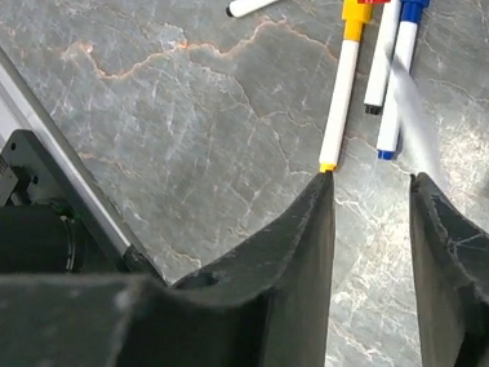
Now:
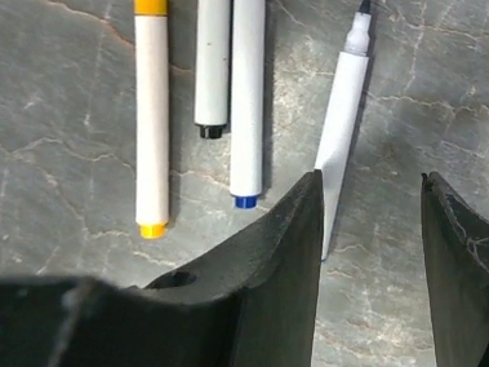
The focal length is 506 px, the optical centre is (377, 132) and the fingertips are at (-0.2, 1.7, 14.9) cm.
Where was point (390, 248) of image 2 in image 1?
[472, 202]
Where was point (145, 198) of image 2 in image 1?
[326, 148]
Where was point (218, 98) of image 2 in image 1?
[379, 91]
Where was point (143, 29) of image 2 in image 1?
[345, 47]
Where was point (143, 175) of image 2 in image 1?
[328, 134]
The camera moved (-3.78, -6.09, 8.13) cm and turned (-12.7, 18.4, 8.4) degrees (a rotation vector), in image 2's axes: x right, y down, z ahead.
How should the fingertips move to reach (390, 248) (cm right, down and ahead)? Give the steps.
Match in image 1: (472, 202)
Lens distortion: small
With the camera's turn undone = (472, 202) rotated by (12.7, -18.4, -8.4) degrees = (309, 86)
Disparity in y = 86 - 248 = -162 px
Pixels from centre = 86 - 132 = -46 px
Depth = (focal length * move down - pixels from centre * move ahead) / disparity = (506 * (-6.09) - (-46) * 8.13) / (-162) = (-3081.54 - (-373.98)) / (-162) = -2707.56 / (-162) = 16.7 cm
Right of the camera = (x - centre x) * depth / focal length = (390 - 377) * 16.7 / 506 = 0.4 cm
Down from the camera = (y - centre y) * depth / focal length = (248 - 132) * 16.7 / 506 = 3.8 cm
From the fingertips = (right, down, depth) - fingertips = (0.4, 3.8, 16.7) - (-0.2, 1.7, 14.9) = (0.6, 2.1, 1.8) cm
Would the fingertips close on that exact spot? no
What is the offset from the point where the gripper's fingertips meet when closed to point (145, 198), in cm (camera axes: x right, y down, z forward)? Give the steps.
Match in image 1: (326, 148)
Lens distortion: small
With the camera's turn undone = (326, 148) rotated by (12.7, -18.4, -8.4) degrees = (142, 51)
Disparity in y = 51 - 198 = -147 px
Pixels from centre = 51 - 132 = -81 px
Depth = (focal length * move down - pixels from centre * move ahead) / disparity = (506 * (-6.09) - (-81) * 8.13) / (-147) = (-3081.54 - (-658.53)) / (-147) = -2423.01 / (-147) = 16.5 cm
Right of the camera = (x - centre x) * depth / focal length = (145 - 377) * 16.5 / 506 = -7.6 cm
Down from the camera = (y - centre y) * depth / focal length = (198 - 132) * 16.5 / 506 = 2.2 cm
From the fingertips = (right, down, depth) - fingertips = (-7.6, 2.2, 16.5) - (-0.2, 1.7, 14.9) = (-7.4, 0.5, 1.6) cm
Would the fingertips close on that exact spot? no
